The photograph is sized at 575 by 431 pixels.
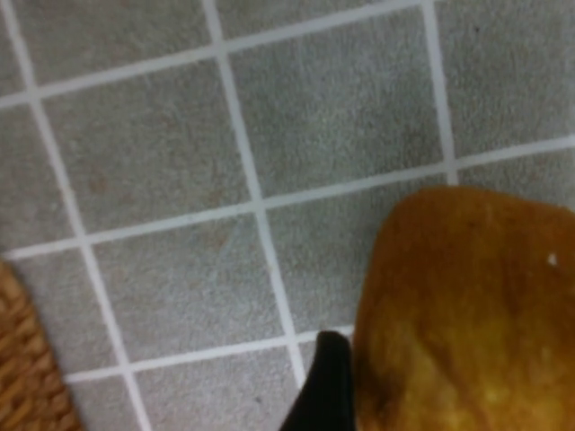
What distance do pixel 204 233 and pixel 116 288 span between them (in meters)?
0.036

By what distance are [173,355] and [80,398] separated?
0.123 feet

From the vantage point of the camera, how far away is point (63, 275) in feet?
0.584

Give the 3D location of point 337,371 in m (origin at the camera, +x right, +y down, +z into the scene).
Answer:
(0.010, 0.026, 0.096)

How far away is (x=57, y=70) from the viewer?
161mm

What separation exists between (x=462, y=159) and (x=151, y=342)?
116 mm

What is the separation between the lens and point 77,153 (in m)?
0.166

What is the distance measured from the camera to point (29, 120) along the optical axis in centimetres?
16.4

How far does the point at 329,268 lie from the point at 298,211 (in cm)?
2.2

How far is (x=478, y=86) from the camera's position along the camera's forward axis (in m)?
0.158

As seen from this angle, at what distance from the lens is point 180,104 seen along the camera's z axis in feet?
0.530

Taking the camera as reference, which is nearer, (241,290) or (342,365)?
(342,365)

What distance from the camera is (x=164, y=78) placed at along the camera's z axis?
0.524 ft

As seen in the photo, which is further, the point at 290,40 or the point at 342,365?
the point at 290,40

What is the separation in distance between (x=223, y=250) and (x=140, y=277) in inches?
1.14

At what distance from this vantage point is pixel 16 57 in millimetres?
161

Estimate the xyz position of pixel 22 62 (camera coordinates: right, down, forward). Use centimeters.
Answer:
(-7.6, -4.7, 16.1)

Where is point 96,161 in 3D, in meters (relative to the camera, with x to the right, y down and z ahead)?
(-0.056, -0.019, 0.167)

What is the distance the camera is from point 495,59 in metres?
0.156
